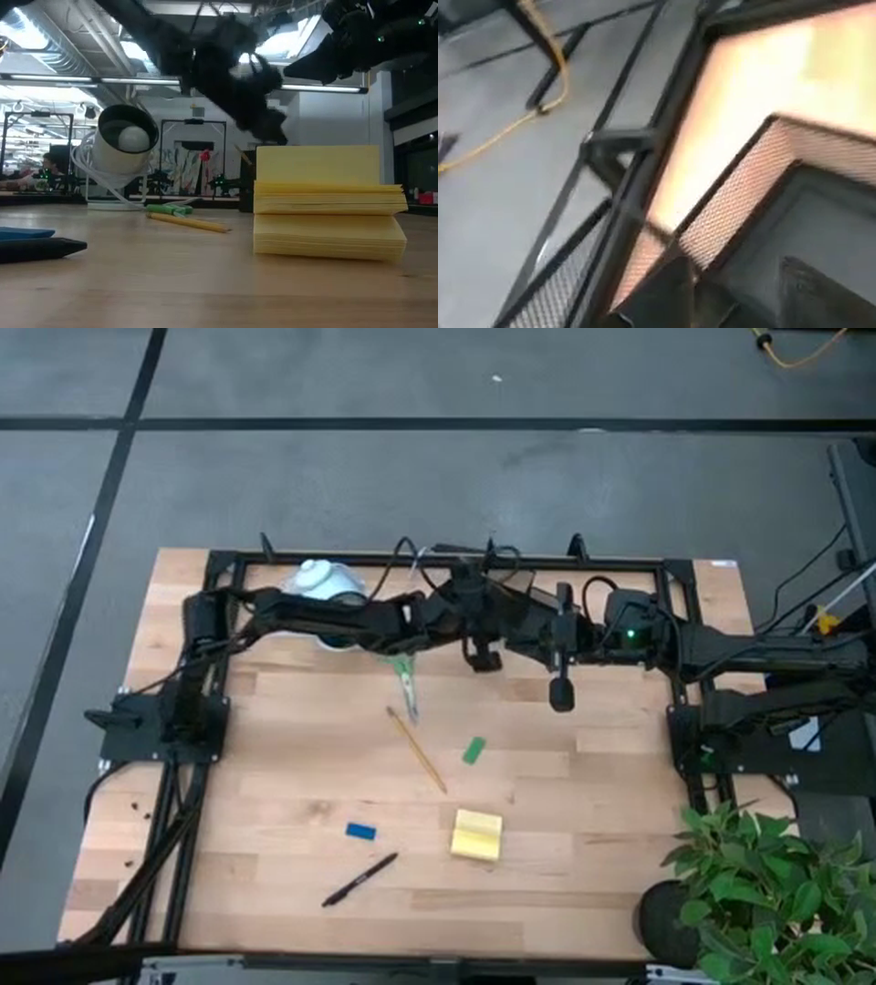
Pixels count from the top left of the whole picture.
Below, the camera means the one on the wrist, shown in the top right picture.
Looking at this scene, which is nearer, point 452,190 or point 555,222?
point 555,222

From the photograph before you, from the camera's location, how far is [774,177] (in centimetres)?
28.5

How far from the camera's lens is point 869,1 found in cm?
36.6

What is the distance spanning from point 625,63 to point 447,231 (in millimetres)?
1205

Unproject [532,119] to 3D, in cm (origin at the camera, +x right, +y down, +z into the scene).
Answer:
(-66.7, -23.5, 255.7)

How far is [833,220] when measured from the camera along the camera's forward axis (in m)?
0.25

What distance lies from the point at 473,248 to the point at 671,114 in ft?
6.17

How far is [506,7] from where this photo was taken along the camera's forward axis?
8.496 ft

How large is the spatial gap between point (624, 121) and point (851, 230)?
6.055 ft

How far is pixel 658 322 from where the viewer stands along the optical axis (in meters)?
0.07

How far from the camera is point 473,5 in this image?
4369mm

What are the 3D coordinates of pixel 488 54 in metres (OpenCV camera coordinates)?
(-1.296, -0.843, 3.695)

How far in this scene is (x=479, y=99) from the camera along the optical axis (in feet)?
10.48

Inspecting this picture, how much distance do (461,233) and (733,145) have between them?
2.10 m

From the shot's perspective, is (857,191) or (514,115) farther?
(514,115)

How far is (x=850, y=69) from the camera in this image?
0.33m

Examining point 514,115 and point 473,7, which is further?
point 473,7
